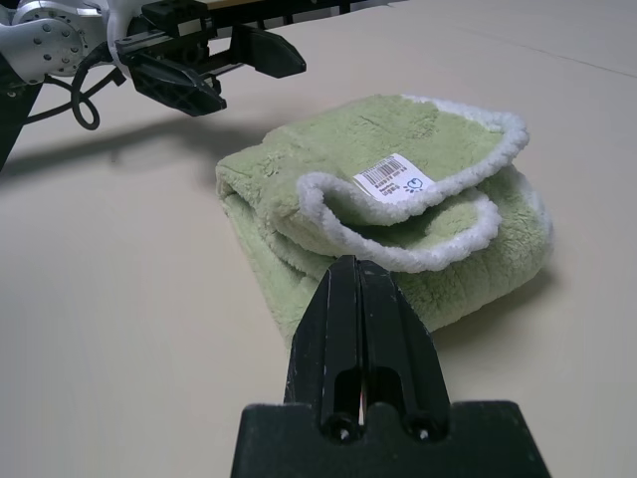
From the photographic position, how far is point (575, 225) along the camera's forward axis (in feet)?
0.727

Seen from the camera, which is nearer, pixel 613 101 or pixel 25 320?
pixel 25 320

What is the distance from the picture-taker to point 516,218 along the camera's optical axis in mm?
169

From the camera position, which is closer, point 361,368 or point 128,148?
point 361,368

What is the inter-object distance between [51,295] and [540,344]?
244 millimetres

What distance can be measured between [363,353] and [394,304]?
0.054 feet

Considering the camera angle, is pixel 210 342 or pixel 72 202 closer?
pixel 210 342

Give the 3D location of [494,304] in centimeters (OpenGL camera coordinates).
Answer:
(8.5, -3.0, -18.3)

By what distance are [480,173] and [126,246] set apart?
0.203 m

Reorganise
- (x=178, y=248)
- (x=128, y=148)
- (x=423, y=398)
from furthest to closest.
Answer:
(x=128, y=148), (x=178, y=248), (x=423, y=398)

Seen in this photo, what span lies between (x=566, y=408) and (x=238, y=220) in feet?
0.595

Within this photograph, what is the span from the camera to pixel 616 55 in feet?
1.470

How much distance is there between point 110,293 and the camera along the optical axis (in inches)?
8.33

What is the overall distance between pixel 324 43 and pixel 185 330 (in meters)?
0.509

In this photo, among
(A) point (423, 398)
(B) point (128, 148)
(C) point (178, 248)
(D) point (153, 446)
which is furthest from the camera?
(B) point (128, 148)

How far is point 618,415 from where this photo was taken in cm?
14.0

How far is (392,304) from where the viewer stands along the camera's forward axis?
0.095 metres

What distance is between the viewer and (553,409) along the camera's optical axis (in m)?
0.143

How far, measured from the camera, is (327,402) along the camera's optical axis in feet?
0.234

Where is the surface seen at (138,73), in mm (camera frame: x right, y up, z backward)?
(-125, 119, -280)

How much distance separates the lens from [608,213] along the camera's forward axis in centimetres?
22.8

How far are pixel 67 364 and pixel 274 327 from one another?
0.096m

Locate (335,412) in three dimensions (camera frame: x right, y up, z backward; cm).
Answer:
(0.4, -3.1, -7.0)
